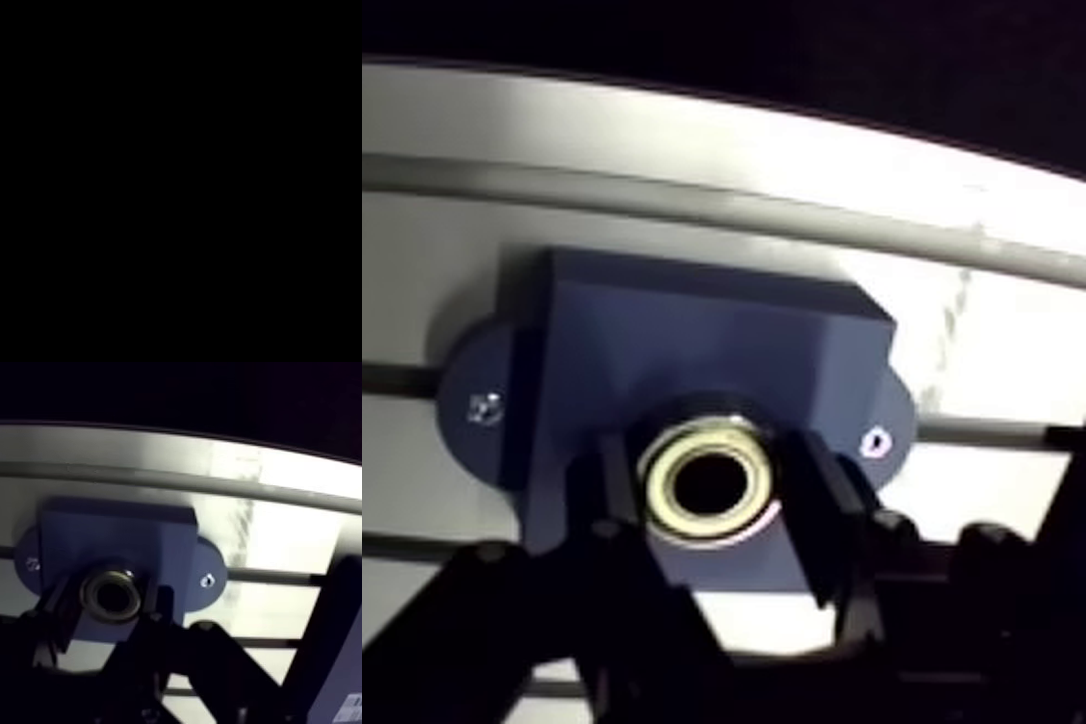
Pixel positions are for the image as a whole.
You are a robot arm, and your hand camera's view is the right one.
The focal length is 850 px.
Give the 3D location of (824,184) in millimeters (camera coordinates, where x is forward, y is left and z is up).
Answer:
(192, -24, 41)

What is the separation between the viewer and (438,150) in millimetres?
169

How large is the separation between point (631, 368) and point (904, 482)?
9.6 centimetres

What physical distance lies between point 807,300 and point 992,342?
0.216ft

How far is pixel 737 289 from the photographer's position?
0.591 ft

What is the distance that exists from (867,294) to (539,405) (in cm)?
8.0

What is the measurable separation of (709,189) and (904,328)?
6.1 cm

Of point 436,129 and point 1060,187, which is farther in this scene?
point 1060,187

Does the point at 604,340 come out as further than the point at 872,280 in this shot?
No

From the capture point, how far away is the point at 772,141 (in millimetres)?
185

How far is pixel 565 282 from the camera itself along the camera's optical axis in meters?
0.163

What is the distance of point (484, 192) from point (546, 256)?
0.020 meters

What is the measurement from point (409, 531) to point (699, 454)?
84mm

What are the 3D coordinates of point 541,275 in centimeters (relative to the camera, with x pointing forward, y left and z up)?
(18.6, 4.1, 1.9)

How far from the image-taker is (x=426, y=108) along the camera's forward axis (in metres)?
0.165

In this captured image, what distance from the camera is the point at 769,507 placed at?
186mm

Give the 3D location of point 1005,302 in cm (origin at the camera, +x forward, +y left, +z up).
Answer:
(21.6, -7.5, 1.6)

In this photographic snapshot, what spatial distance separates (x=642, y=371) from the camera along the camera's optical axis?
174 mm

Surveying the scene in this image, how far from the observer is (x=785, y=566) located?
0.206 metres

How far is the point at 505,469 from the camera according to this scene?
0.628 feet
